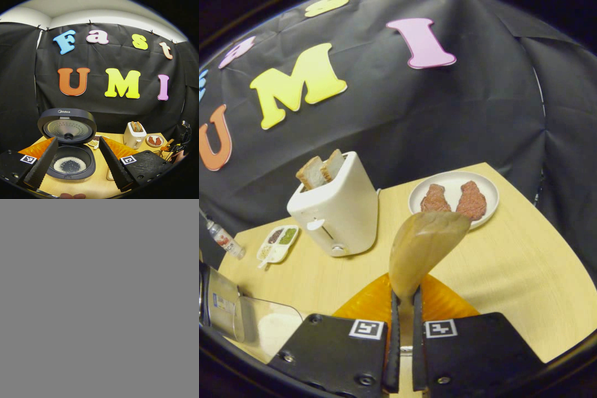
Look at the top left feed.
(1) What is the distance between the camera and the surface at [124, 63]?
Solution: 72.6 centimeters from the camera.
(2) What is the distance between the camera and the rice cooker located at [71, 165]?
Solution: 28.2 centimeters from the camera.
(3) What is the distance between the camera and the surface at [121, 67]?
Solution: 73.9 centimeters from the camera.
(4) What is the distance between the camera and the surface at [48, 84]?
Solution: 76.2 centimeters from the camera.
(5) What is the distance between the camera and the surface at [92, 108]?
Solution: 79.6 centimeters from the camera.
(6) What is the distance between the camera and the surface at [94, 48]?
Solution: 71.5 centimeters from the camera.
